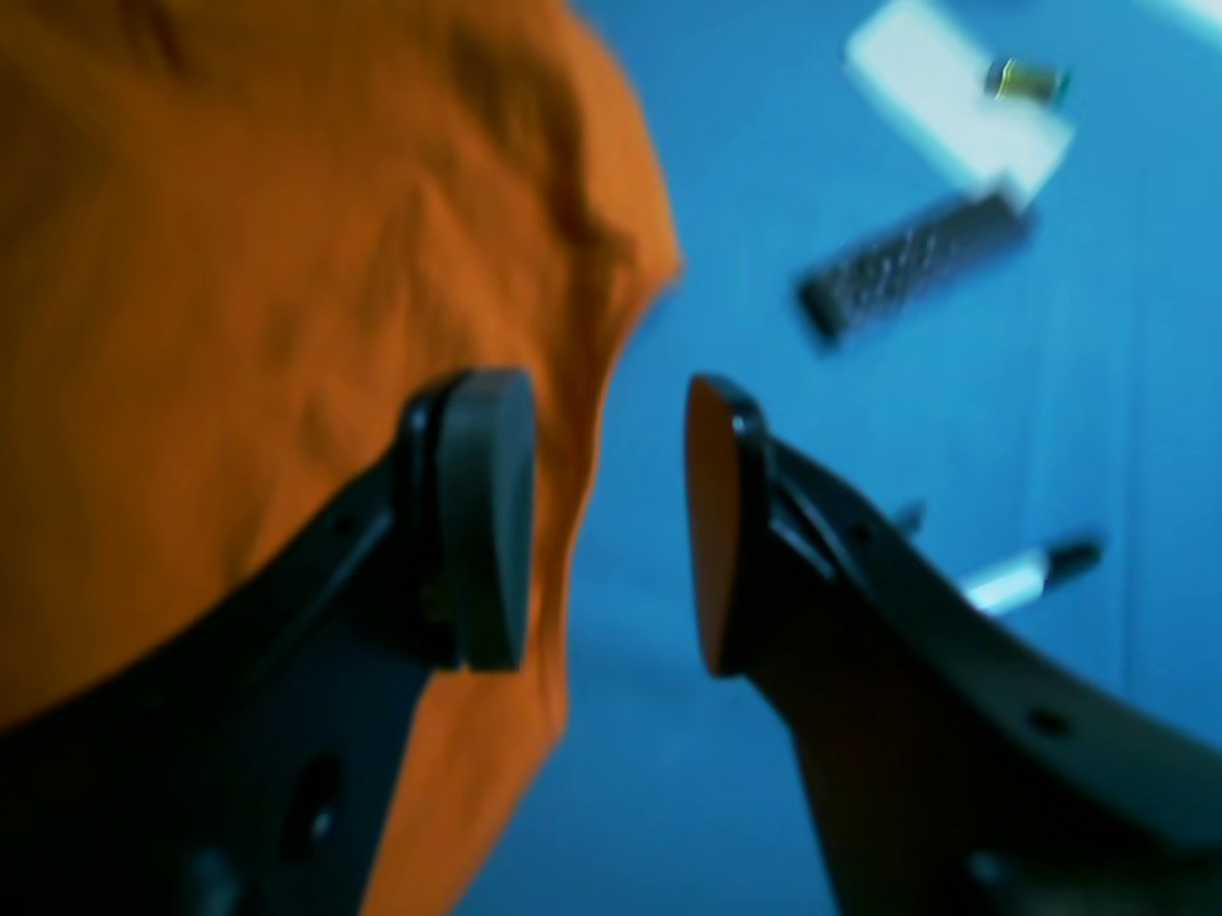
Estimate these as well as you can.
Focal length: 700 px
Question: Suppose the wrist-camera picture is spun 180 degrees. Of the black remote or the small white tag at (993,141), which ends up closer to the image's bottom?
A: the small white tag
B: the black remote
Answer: A

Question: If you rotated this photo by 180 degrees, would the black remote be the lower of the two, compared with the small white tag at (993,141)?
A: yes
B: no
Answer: B

